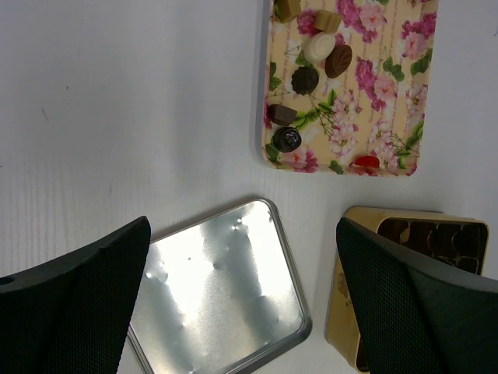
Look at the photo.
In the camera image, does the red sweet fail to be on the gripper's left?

yes

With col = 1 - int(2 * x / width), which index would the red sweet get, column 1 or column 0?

column 0

